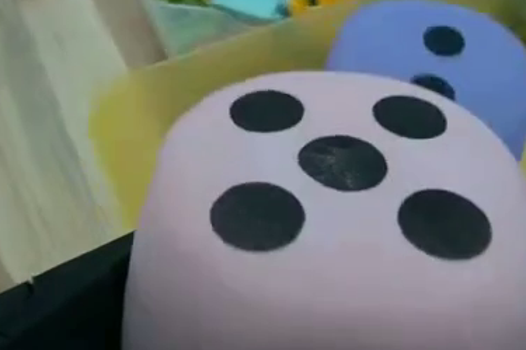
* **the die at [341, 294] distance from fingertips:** 4.7 cm
